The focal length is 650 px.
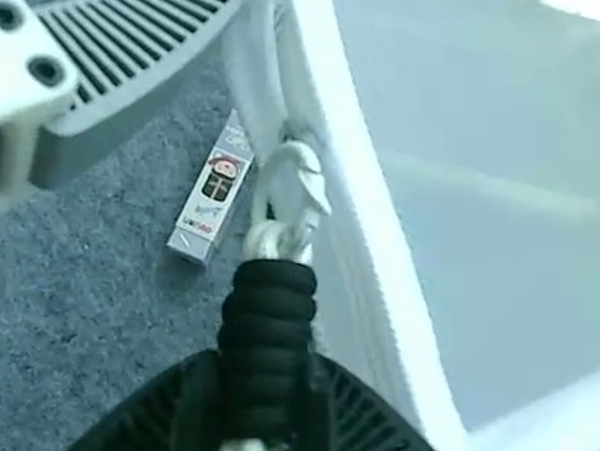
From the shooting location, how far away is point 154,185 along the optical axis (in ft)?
0.868

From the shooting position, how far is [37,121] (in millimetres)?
105

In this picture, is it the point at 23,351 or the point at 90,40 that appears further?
the point at 23,351

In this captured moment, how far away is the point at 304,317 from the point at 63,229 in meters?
0.165

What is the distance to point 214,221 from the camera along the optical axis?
0.812 feet

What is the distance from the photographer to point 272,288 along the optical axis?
0.122 m

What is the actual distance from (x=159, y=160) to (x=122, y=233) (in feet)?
0.108

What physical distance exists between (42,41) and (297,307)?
0.205 ft

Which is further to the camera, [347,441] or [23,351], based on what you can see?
[23,351]

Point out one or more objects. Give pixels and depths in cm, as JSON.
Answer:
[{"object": "small white tube", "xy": [212, 204], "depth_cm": 24.9}]

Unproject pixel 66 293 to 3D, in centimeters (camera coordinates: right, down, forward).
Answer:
(-9.1, 2.6, 25.3)

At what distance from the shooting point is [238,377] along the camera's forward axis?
118 mm

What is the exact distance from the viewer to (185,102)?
0.272m

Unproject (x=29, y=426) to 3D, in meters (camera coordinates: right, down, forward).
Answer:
(-0.101, 0.075, 0.243)

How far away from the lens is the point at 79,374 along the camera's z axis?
0.813 ft

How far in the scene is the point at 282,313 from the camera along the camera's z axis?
0.397ft

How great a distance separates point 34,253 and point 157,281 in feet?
0.161

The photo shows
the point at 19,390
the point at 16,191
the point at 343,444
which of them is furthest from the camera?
the point at 19,390
